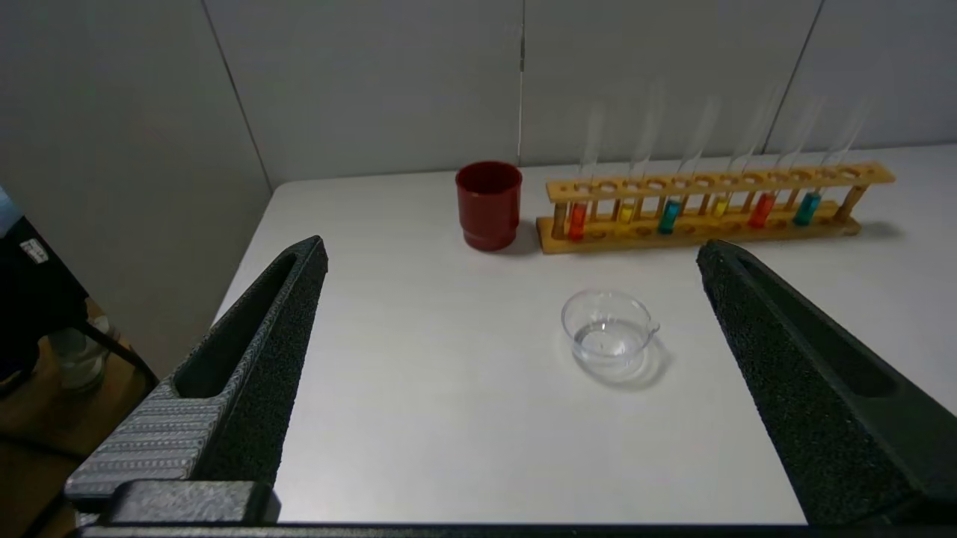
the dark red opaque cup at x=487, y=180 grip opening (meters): 0.072
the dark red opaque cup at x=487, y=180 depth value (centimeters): 63.1
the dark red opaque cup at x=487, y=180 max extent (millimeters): 114
